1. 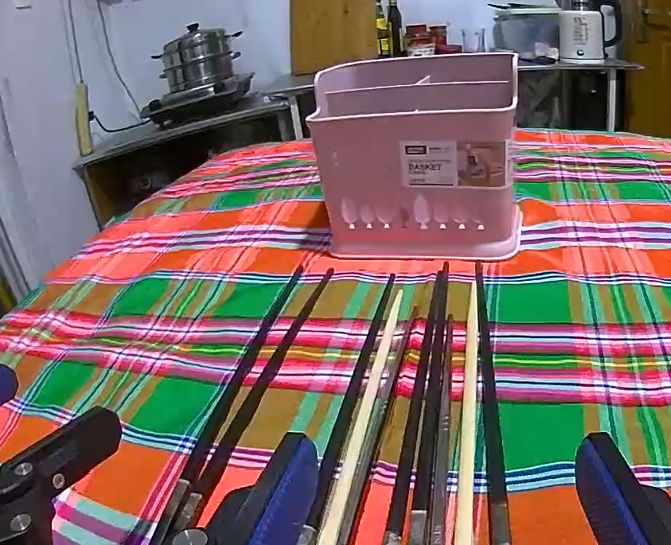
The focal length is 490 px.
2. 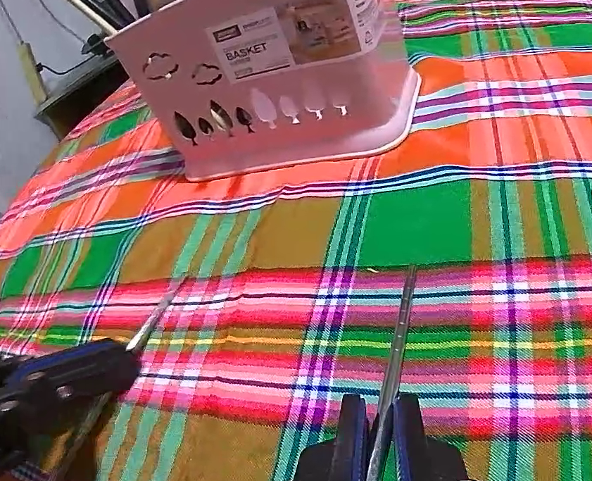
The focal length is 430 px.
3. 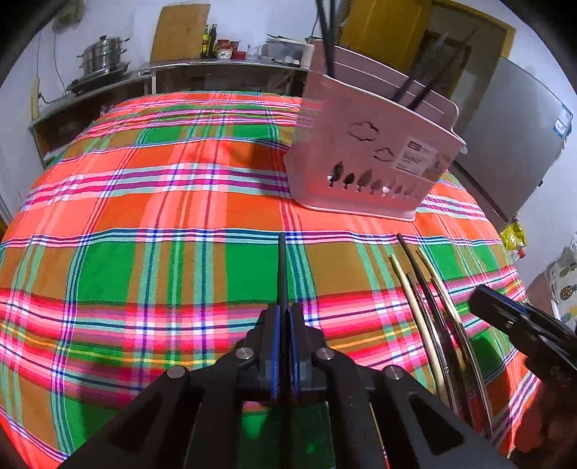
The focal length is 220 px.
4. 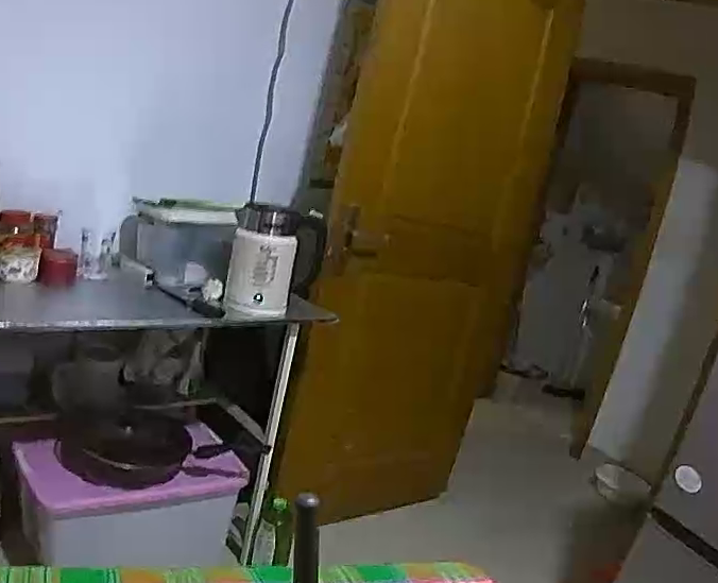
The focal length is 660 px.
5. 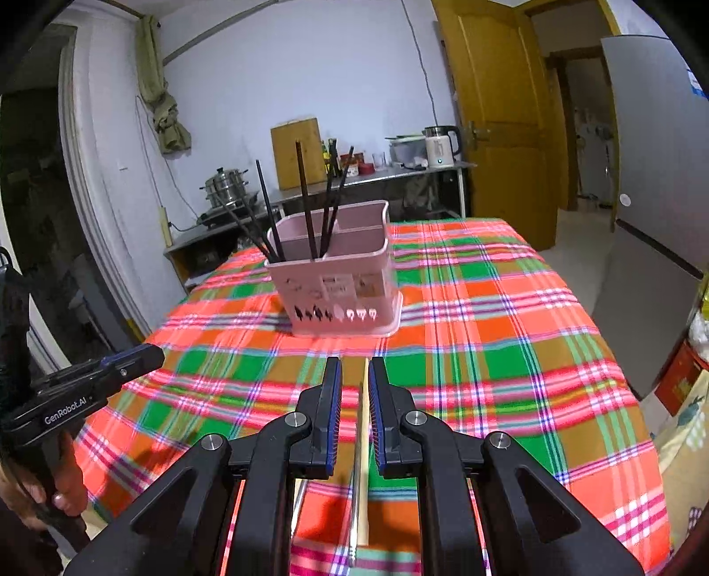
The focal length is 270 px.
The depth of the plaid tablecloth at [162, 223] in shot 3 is 0.142 m.
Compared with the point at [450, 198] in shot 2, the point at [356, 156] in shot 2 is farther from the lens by 0.050 m.
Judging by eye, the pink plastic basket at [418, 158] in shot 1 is 0.325 m from the camera.
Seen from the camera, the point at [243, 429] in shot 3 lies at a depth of 0.084 m.
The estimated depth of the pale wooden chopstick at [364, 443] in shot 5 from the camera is 0.212 m.
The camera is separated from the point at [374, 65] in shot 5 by 1.316 m.
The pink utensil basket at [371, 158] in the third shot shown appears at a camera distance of 0.156 m.
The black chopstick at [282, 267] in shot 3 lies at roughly 0.145 m from the camera.
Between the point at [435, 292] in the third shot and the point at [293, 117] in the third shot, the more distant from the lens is the point at [293, 117] in the third shot.
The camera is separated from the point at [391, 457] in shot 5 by 0.067 m.
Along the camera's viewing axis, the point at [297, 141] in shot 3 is 0.198 m out.
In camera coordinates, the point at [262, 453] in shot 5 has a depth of 0.063 m.
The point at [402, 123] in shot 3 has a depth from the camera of 0.127 m.
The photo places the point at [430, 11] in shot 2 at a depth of 0.333 m.
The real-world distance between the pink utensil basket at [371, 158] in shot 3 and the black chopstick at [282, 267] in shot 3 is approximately 0.111 m.
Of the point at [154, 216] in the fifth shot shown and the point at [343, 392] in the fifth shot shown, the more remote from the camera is the point at [154, 216] in the fifth shot shown.
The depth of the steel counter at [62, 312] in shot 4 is 1.198 m.
